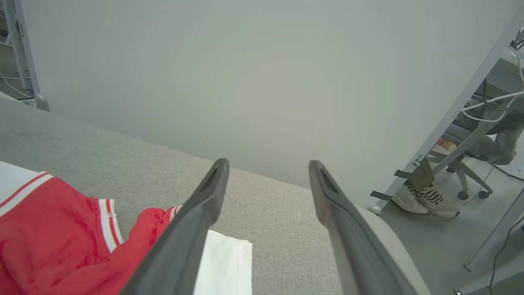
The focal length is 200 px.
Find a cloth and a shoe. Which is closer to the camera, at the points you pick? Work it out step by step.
Cloth: at (68, 255), depth ≈ 18.3 cm
Shoe: at (443, 210), depth ≈ 101.5 cm
Compare the depths: 18.3 < 101.5
Answer: cloth
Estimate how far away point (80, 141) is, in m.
0.336
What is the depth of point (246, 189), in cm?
36.2
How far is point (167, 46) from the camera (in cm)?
50.6
